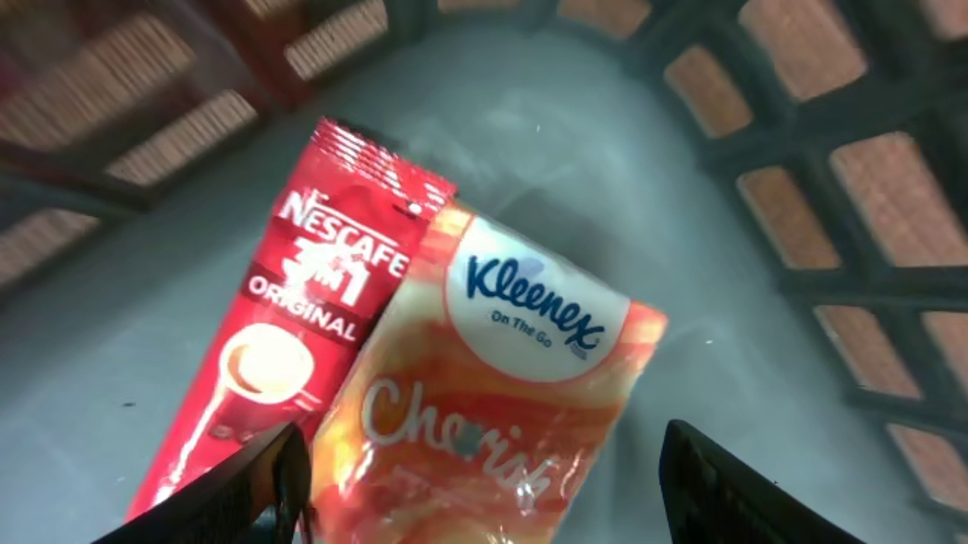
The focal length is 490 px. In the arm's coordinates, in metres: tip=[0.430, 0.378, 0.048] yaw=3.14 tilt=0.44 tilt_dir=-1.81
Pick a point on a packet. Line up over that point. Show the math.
Packet: pixel (508, 348)
Going straight down, the gripper lands at: (480, 446)
Gap right in the image ≈ 0.004 m
Gap up in the image ≈ 0.020 m
Image right, in the arm's axes = (cos(yaw), sin(yaw)) = (cos(3.14), sin(3.14)) = (-1.000, 0.002)
Image up, in the arm's axes = (-sin(yaw), cos(yaw)) = (-0.002, -1.000)
Move = gap right * image right + gap up * image up = 0.004 * (-1.000, 0.002) + 0.020 * (-0.002, -1.000) = (-0.004, -0.020) m
Target = tip + move = (0.430, 0.378) + (-0.004, -0.020) = (0.426, 0.358) m
Distance to move = sqrt((-0.004)^2 + (-0.020)^2) = 0.02040 m
Lined up before the move (within 0.02 m)? 0.02040 >= 0.02, so no
